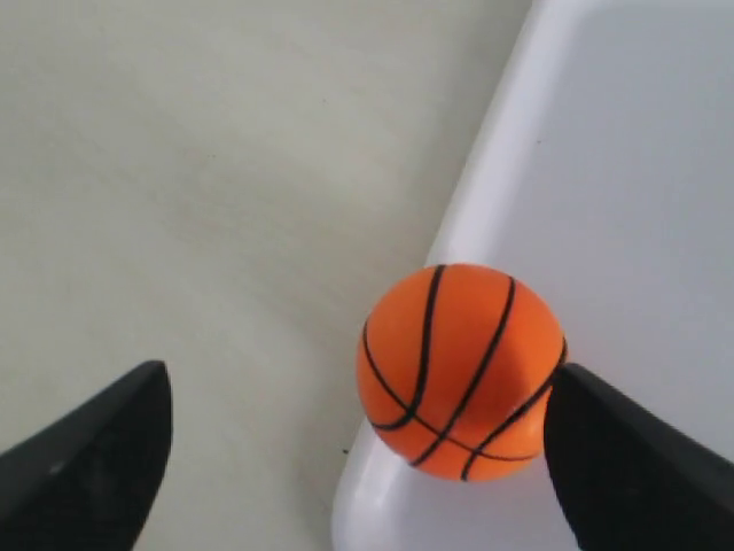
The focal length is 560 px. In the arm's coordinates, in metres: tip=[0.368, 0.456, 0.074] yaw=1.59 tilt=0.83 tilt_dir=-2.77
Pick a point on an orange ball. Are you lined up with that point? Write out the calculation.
Orange ball: pixel (459, 367)
Spot straight below the gripper: (389, 414)
Error right in the image ≈ 0.019 m
Error up in the image ≈ 0.010 m
Image right, in the arm's axes = (cos(yaw), sin(yaw)) = (cos(1.59), sin(1.59)) = (-0.019, 1.000)
Image up, in the arm's axes = (-sin(yaw), cos(yaw)) = (-1.000, -0.019)
Move = error right * image right + error up * image up = 0.019 * (-0.019, 1.000) + 0.010 * (-1.000, -0.019) = (-0.010, 0.019) m
New position = tip + move = (0.368, 0.456) + (-0.010, 0.019) = (0.358, 0.475) m
Length of the move = sqrt((-0.010)^2 + 0.019^2) = 0.021 m
Lined up (within 0.02 m)? 0.021 >= 0.02, so no
